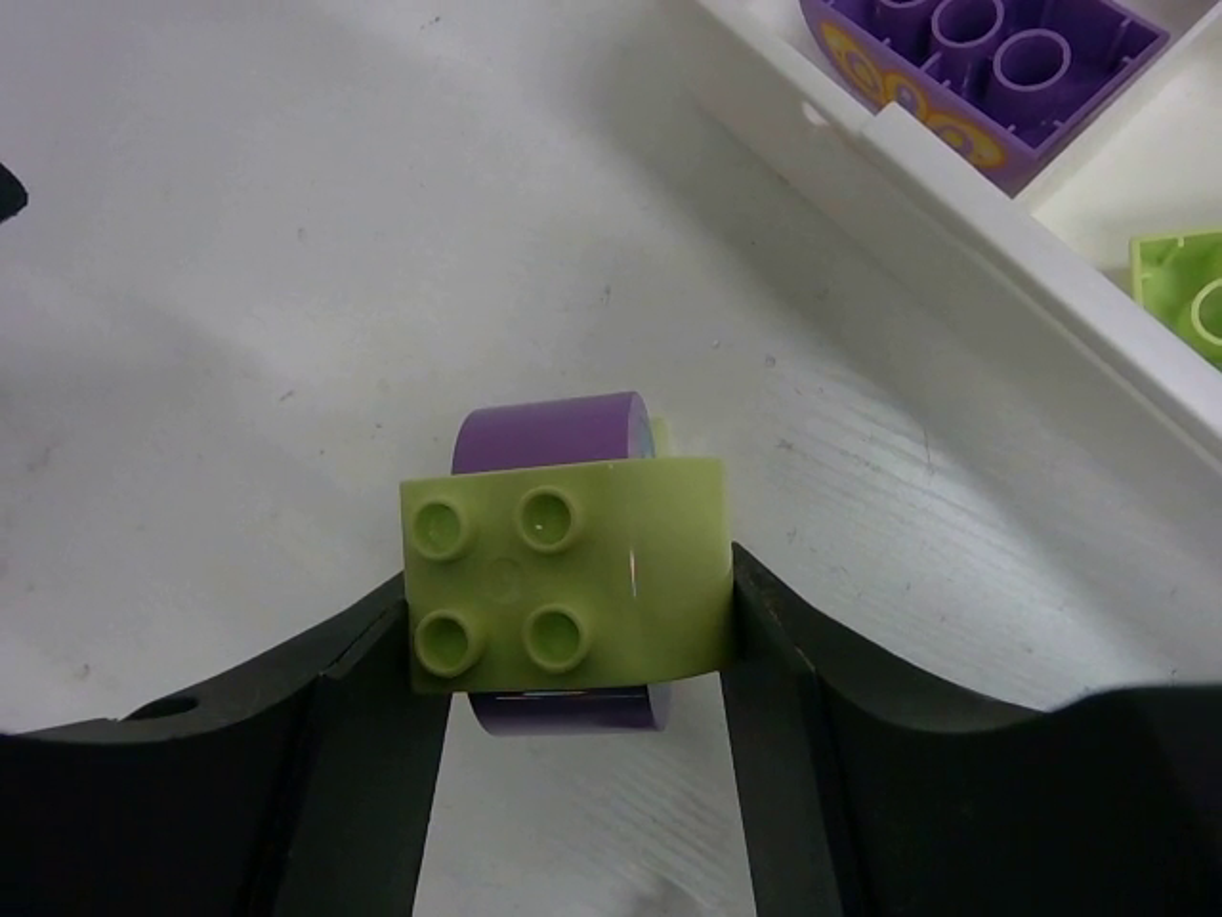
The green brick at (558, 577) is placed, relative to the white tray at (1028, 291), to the left in this shot.
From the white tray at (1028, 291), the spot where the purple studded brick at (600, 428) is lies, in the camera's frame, 2.6 in to the left, 0.8 in down and 0.5 in forward.
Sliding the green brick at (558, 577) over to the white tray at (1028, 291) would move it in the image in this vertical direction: up.
